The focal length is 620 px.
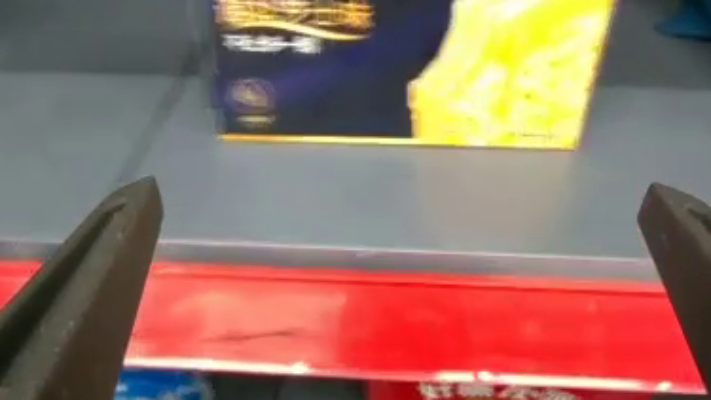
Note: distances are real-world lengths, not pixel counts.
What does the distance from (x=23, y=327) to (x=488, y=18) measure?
0.211 meters

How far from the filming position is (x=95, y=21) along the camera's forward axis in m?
0.396

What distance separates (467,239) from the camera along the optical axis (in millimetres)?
235

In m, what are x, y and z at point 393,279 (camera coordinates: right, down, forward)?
(0.014, 0.029, 0.223)

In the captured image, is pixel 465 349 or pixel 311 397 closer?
pixel 465 349

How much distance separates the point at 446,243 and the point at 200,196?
10.3 centimetres

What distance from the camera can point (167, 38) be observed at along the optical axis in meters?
0.376

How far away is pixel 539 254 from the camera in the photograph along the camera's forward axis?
0.745 feet

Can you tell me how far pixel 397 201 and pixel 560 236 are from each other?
0.065 m

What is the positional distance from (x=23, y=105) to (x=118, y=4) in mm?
130

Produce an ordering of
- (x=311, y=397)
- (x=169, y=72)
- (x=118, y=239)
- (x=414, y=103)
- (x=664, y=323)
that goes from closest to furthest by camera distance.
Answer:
(x=118, y=239), (x=664, y=323), (x=414, y=103), (x=169, y=72), (x=311, y=397)

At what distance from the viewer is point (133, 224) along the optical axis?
0.352 ft

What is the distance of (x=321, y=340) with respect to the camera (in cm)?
23.3

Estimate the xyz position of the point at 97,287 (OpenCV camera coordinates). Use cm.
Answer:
(-3.8, 1.3, 9.1)

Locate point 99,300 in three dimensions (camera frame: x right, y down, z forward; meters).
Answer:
(-0.038, 0.015, 0.091)

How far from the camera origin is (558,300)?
221 mm

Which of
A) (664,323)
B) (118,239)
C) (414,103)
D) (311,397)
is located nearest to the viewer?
(118,239)

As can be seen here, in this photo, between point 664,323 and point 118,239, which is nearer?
point 118,239

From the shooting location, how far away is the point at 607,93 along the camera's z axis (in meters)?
0.320

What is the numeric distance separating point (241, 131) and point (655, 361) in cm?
19.8

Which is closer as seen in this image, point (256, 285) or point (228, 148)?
point (256, 285)

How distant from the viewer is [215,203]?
0.829 feet

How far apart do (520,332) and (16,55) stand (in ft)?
1.048
